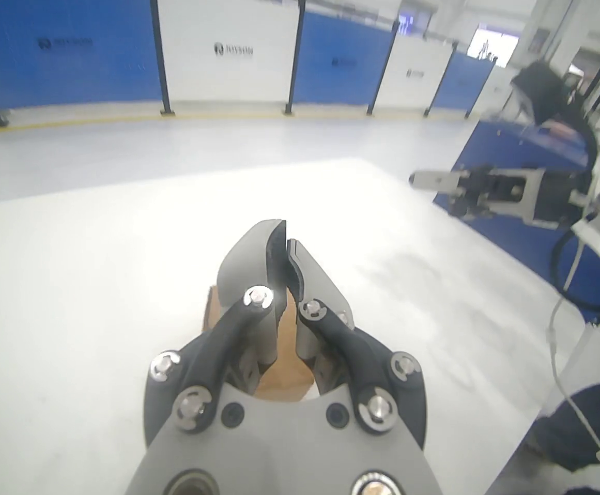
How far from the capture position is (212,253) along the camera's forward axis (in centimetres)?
35.1

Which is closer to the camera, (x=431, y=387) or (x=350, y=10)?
(x=431, y=387)

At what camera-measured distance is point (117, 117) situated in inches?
91.37

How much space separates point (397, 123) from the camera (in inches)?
149.13

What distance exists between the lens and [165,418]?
0.062m

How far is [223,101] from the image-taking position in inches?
108.10

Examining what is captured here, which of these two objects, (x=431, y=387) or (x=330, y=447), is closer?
(x=330, y=447)

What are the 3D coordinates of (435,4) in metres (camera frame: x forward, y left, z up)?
(4.328, -2.580, 4.582)

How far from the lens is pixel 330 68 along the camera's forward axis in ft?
9.826

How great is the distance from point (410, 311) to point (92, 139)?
8.796ft

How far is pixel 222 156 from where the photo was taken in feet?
6.829

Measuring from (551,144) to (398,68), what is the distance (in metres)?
3.861

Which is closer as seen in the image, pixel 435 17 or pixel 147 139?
pixel 147 139

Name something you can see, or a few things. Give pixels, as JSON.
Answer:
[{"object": "carton", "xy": [282, 368]}]

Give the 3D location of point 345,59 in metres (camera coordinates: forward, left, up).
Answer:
(2.989, -0.568, 2.340)

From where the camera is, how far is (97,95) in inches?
84.27

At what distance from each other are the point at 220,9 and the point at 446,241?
2.903m

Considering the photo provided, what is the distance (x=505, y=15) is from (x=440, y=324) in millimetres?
6803
